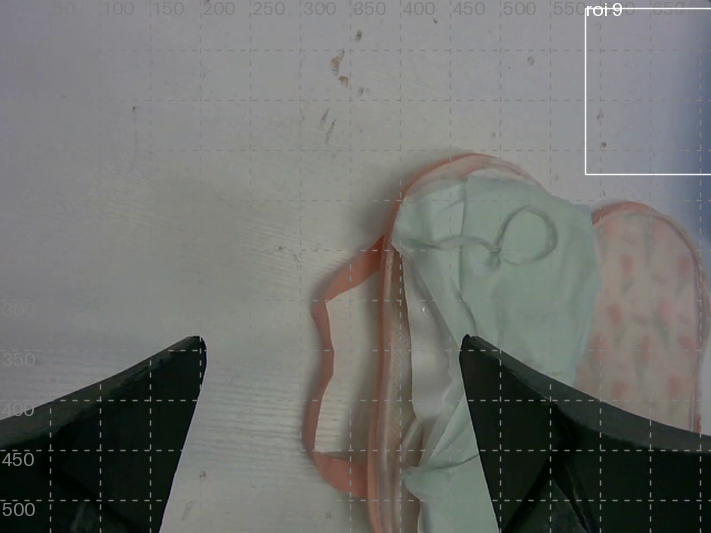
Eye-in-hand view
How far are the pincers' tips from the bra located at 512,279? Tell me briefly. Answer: The fingertips are 19.0cm from the bra located at 512,279.
